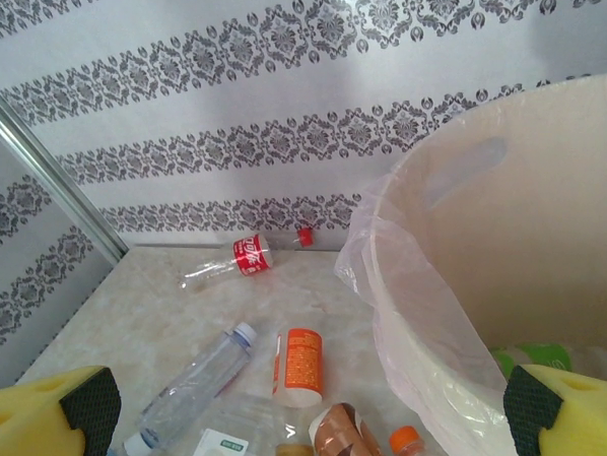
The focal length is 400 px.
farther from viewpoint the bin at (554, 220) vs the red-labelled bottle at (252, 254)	the red-labelled bottle
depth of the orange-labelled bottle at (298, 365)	18.1 inches
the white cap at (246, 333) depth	21.6 inches
